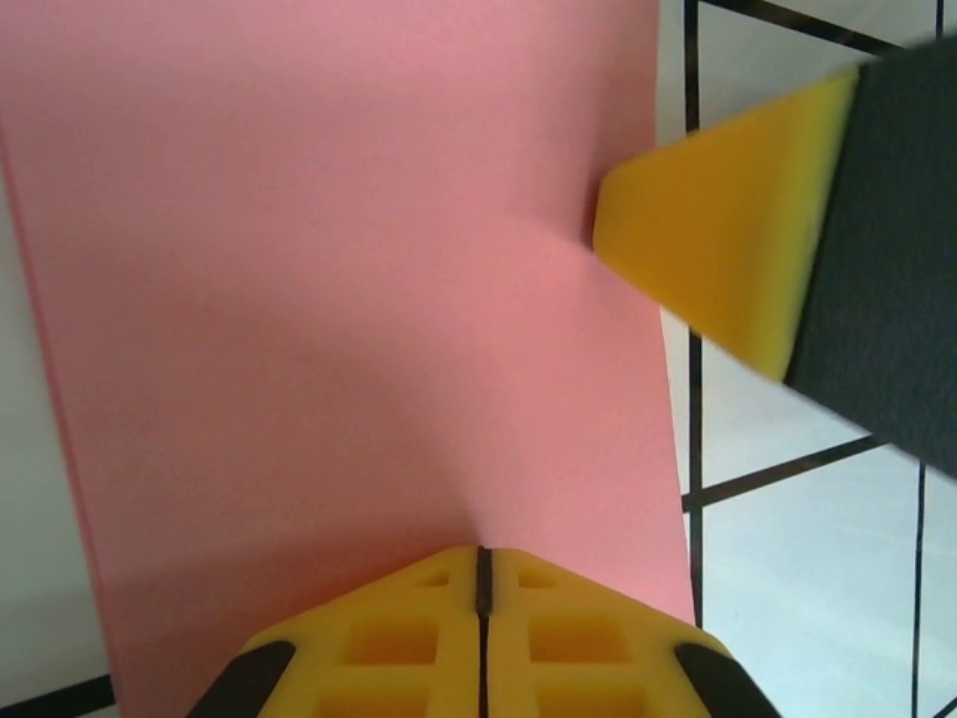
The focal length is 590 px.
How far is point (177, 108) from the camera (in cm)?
7.0
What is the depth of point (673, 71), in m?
0.110
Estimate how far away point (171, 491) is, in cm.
7.2
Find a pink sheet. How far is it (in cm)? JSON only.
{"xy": [347, 352], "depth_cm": 8.2}
